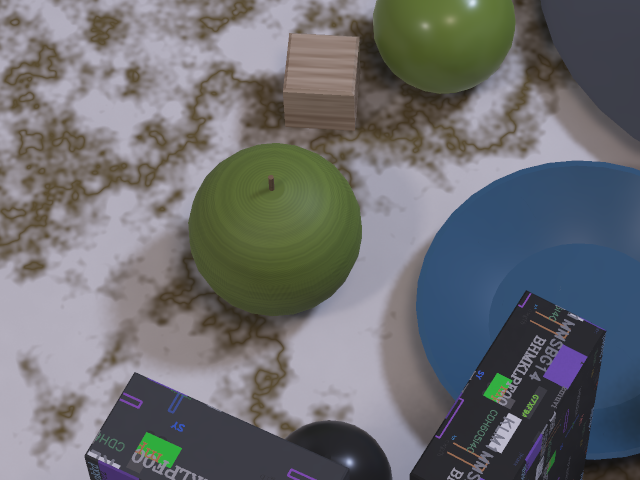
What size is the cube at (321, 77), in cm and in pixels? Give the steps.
True span ≈ 4.7 cm
Endpoints: (318, 128), (324, 35)
Span in the image = sqrt((324 - 318)^2 + (128 - 35)^2) = 93 px
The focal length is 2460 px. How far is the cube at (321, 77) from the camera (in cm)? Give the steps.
Depth = focal length * true span / span in the image = 2460 * 4.7 / 93 = 124.3 cm
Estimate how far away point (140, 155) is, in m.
1.224
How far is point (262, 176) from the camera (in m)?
1.129
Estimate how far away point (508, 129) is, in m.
1.226
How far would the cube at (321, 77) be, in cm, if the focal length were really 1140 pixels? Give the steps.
Depth = focal length * true span / span in the image = 1140 * 4.7 / 93 = 57.6 cm
